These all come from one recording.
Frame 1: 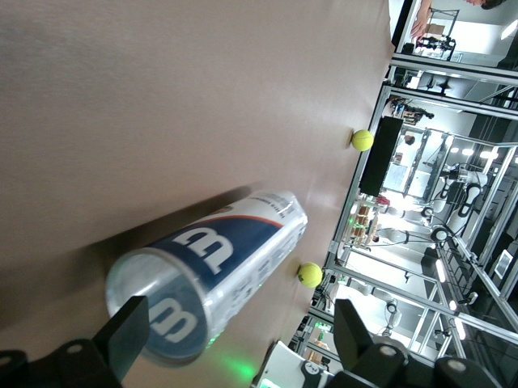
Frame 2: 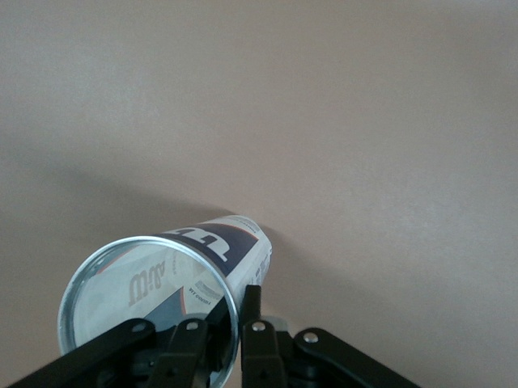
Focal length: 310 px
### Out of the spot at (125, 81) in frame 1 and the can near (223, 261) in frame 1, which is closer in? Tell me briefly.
Closer: the spot at (125, 81) in frame 1

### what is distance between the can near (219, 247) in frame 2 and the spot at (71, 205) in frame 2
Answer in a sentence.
My estimate is 27.8 cm.

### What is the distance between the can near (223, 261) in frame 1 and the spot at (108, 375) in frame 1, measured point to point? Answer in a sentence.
I get 10.9 cm.

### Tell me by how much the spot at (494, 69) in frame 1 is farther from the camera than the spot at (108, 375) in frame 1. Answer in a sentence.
It's 109.2 cm farther away.

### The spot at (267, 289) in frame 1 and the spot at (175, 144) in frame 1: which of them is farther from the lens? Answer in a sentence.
The spot at (267, 289) in frame 1 is deeper.

